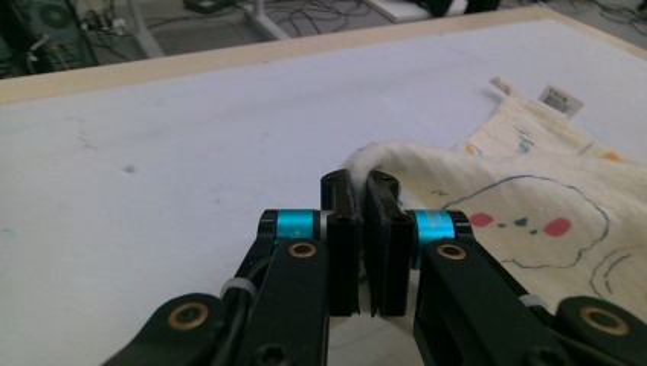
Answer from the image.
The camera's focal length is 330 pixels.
camera to the spot at x=220, y=263 distance pls
Use cm.
15.7 centimetres
camera to the spot at x=406, y=20 distance pls
Use cm.
196.9 centimetres
Report the depth value at the spot at x=67, y=301. Use cm.
13.9 centimetres
How far from the camera would you say the spot at x=257, y=199 is? Use cm.
18.5 centimetres
Which is at less depth: the spot at x=342, y=125 or the spot at x=264, y=232?
the spot at x=264, y=232
